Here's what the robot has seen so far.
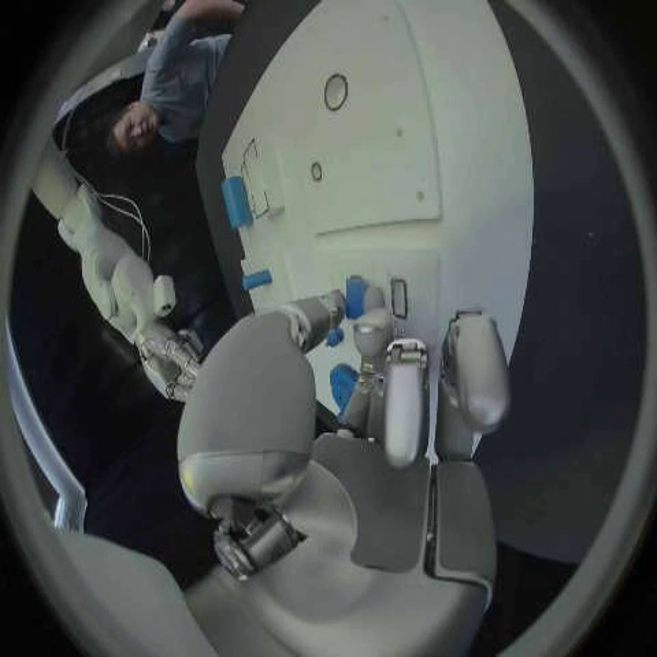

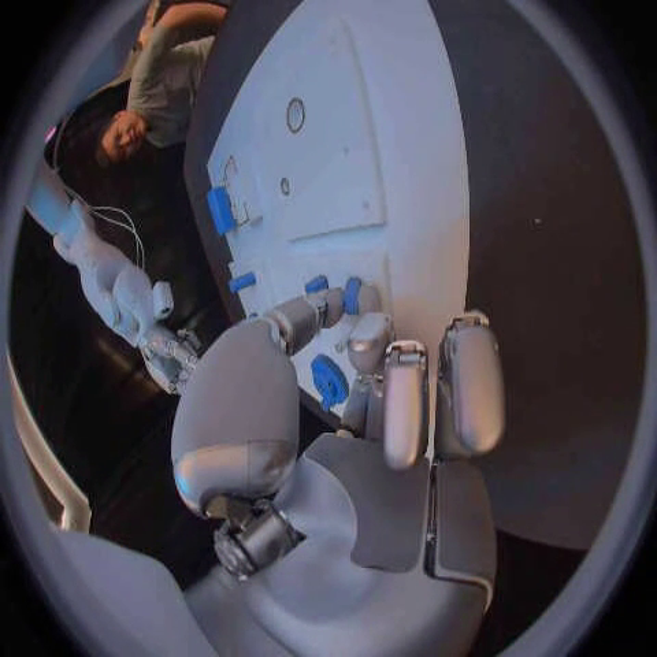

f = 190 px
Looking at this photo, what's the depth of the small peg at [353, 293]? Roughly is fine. roughly 130 mm
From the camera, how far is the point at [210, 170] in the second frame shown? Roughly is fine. roughly 245 mm
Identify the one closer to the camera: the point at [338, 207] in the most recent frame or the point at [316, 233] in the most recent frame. the point at [338, 207] in the most recent frame
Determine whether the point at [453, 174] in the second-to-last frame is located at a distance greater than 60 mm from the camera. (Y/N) Y
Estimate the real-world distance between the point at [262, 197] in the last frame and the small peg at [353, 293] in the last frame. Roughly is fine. roughly 141 mm
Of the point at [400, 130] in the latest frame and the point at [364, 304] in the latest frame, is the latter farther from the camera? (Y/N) Y
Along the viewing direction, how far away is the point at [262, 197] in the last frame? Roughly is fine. roughly 176 mm
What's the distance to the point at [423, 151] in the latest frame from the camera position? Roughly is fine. roughly 75 mm
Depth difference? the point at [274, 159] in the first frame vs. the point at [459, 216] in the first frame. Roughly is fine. roughly 71 mm
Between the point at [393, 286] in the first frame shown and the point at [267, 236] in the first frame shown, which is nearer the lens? the point at [393, 286] in the first frame shown
